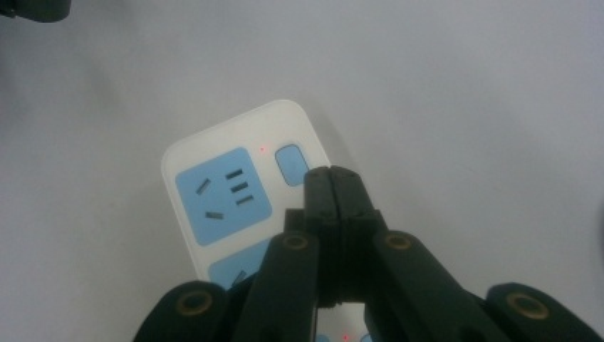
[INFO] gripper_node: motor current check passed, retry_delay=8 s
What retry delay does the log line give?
8 s
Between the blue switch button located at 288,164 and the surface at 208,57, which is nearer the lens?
The blue switch button located at 288,164
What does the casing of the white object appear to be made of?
Hard plastic
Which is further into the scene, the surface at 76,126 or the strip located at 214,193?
The surface at 76,126
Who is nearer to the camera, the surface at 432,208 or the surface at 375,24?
The surface at 432,208
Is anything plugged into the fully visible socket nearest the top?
No, that socket is empty.
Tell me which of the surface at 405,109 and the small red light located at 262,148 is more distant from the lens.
The surface at 405,109
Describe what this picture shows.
A dark gripper is positioned over a white power strip with blue socket panels, which lies on a plain pale surface.
